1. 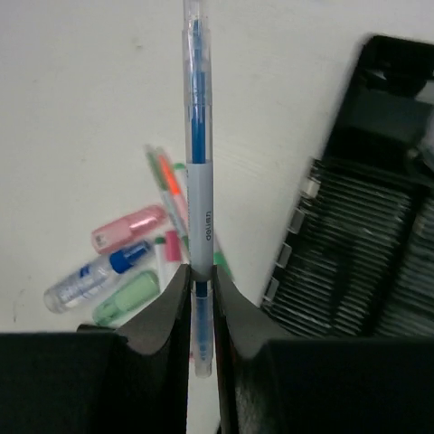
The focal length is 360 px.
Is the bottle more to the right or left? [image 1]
left
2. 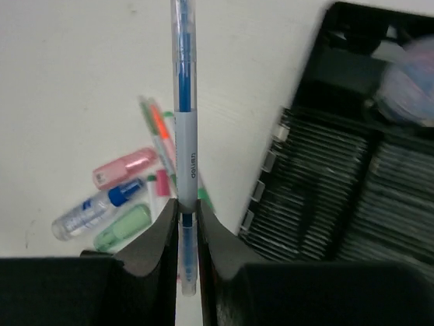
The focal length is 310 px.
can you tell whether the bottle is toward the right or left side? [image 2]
left
